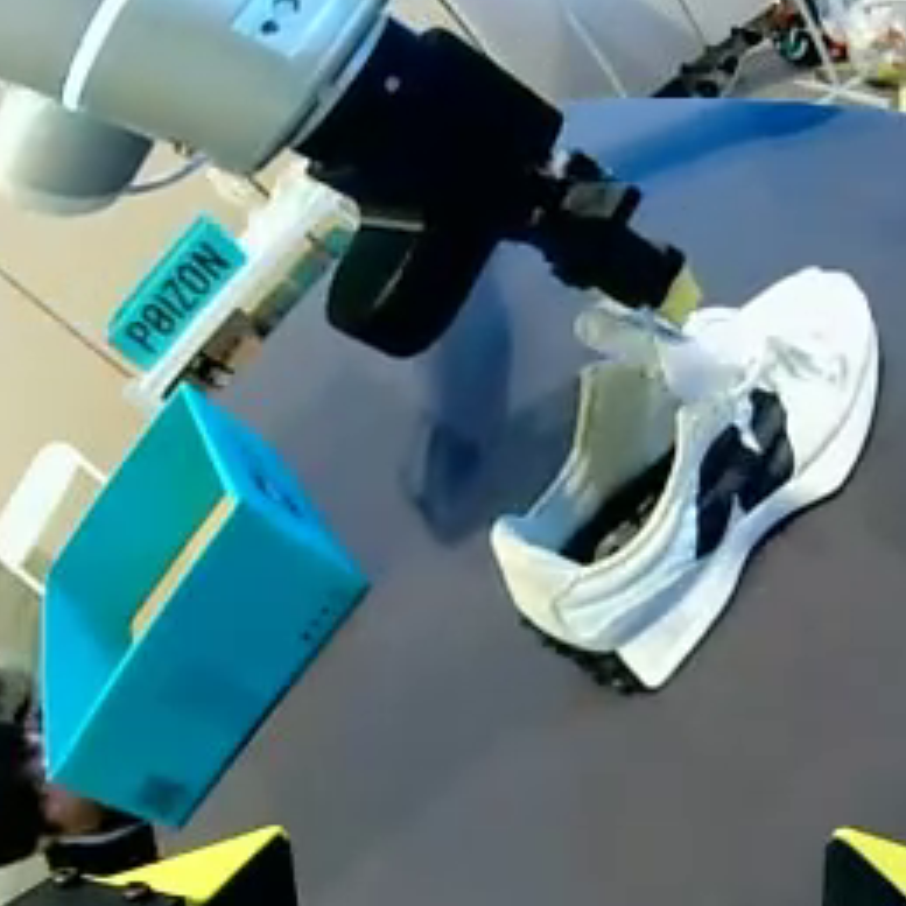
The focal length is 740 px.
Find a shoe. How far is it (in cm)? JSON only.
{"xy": [722, 425], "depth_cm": 36.1}
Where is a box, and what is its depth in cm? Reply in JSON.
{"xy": [201, 582], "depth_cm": 50.1}
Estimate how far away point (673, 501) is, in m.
0.361
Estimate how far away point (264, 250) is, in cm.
164.3
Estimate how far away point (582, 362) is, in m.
0.593
